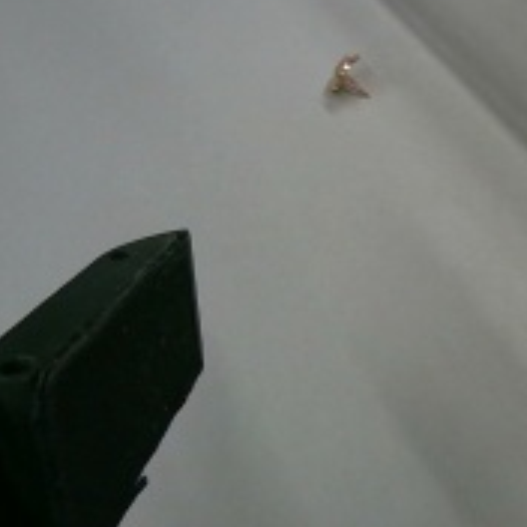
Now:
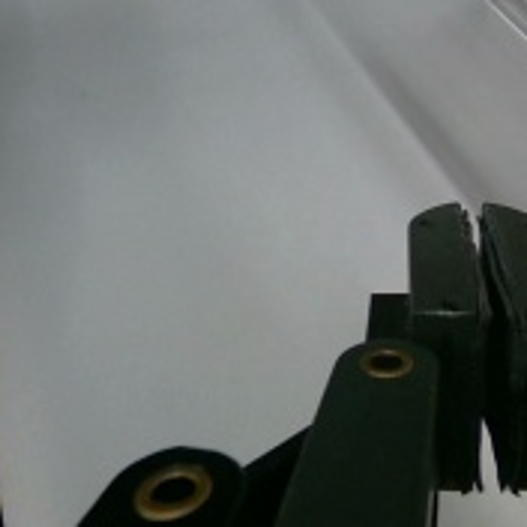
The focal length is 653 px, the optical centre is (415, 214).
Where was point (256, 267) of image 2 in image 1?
[141, 40]
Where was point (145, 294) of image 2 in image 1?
[34, 74]
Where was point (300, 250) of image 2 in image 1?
[184, 20]
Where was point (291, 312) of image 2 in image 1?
[174, 70]
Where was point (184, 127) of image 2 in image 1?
out of view
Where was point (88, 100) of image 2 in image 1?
out of view
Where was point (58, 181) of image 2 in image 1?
out of view
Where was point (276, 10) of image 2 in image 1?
out of view
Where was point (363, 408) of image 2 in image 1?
on the gripper
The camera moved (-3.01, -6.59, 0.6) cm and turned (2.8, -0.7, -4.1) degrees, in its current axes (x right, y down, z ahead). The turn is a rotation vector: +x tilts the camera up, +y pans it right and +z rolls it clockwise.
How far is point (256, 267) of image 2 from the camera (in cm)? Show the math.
Match in image 1: (141, 40)
Lens distortion: small
Without the rotation = (141, 40) rotated by (-2.8, 0.7, 4.1) degrees = (165, 56)
Disparity in y = 56 - 267 = -211 px
Pixels from centre = 56 - 214 = -158 px
Depth = (focal length * move down - pixels from centre * move ahead) / disparity = (653 * (-6.59) - (-158) * 0.6) / (-211) = (-4303.27 - (-94.8)) / (-211) = -4208.47 / (-211) = 19.9 cm
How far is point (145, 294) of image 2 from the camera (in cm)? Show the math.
Match in image 1: (34, 74)
Lens distortion: small
Without the rotation = (34, 74) rotated by (-2.8, 0.7, 4.1) degrees = (58, 82)
Disparity in y = 82 - 294 = -212 px
Pixels from centre = 82 - 214 = -132 px
Depth = (focal length * move down - pixels from centre * move ahead) / disparity = (653 * (-6.59) - (-132) * 0.6) / (-212) = (-4303.27 - (-79.2)) / (-212) = -4224.07 / (-212) = 19.9 cm
